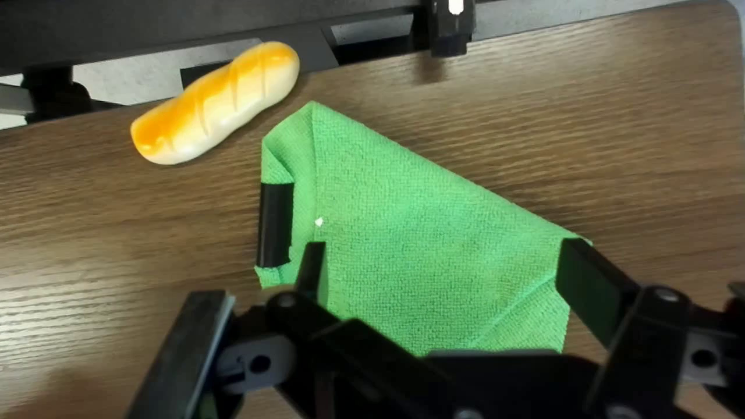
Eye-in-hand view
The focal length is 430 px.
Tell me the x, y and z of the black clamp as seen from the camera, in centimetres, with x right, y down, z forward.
[3.8, -8.8, 21.2]
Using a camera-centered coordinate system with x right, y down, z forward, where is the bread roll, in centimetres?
[-8.8, -5.9, 23.5]
